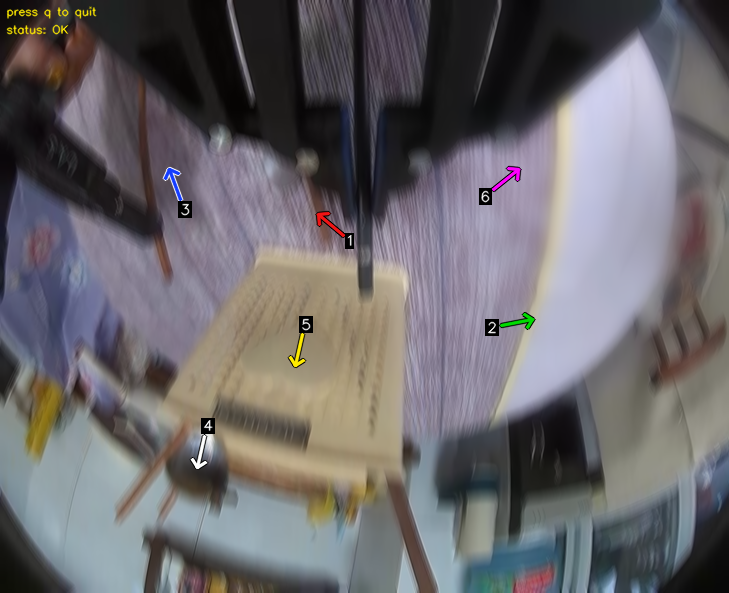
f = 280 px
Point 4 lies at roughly 13.1 cm from the camera.
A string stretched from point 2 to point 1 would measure 21.9 cm.
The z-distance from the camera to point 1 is 19.4 cm.
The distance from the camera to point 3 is 18.2 cm.
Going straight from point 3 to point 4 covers 23.3 cm.
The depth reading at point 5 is 14.6 cm.
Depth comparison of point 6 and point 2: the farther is point 2.
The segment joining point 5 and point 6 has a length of 18.4 cm.
